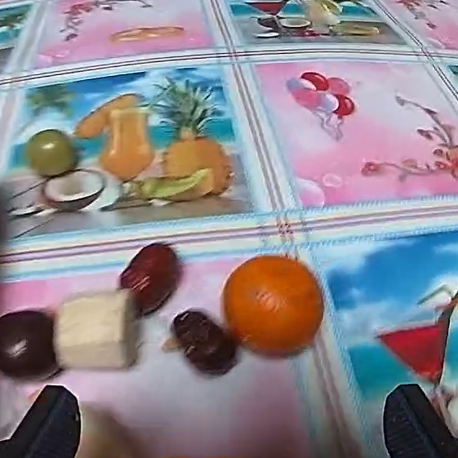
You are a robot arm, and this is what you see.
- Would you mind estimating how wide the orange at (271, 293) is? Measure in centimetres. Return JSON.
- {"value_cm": 3.5}
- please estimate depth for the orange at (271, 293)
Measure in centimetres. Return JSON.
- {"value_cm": 17.2}
